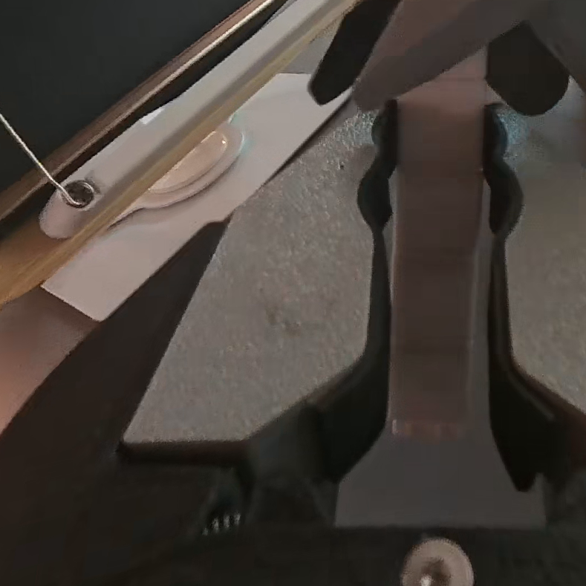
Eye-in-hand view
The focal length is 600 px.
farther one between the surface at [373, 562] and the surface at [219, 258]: surface at [219, 258]
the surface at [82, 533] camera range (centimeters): 7
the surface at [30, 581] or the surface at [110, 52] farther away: surface at [110, 52]
